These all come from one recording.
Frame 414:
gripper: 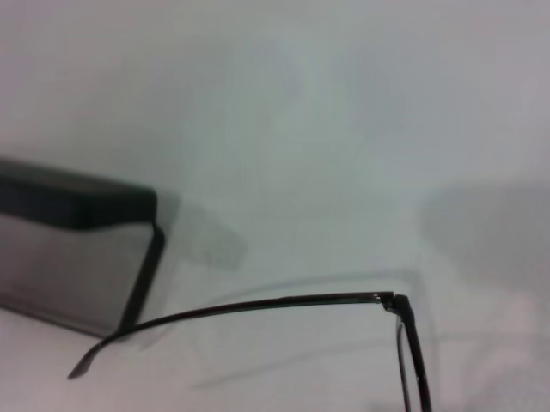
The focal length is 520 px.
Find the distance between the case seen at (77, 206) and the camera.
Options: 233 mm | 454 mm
233 mm
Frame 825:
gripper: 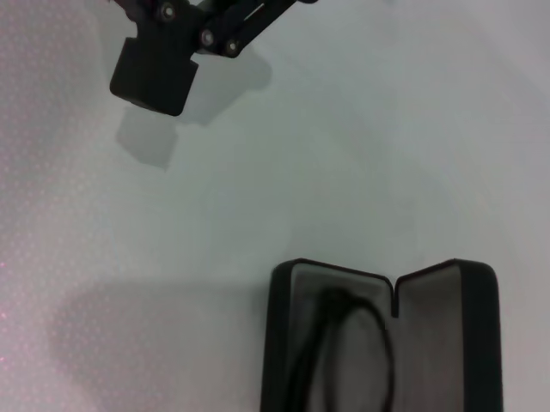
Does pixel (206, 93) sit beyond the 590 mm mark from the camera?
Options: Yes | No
No
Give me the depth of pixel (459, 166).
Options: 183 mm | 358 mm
358 mm
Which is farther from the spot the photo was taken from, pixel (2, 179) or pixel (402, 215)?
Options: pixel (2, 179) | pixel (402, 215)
pixel (402, 215)
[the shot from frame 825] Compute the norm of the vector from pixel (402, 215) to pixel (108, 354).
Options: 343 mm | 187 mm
187 mm
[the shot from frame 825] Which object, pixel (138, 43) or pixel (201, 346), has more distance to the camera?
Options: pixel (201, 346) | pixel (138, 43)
pixel (201, 346)
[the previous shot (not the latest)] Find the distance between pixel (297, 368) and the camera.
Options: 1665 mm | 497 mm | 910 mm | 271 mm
271 mm
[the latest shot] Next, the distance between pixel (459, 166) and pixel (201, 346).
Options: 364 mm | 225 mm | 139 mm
225 mm
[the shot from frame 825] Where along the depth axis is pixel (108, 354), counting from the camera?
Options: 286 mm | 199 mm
199 mm
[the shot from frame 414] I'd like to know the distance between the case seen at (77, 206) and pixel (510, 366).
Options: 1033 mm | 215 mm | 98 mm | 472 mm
215 mm
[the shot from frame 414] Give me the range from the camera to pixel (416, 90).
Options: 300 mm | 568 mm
300 mm
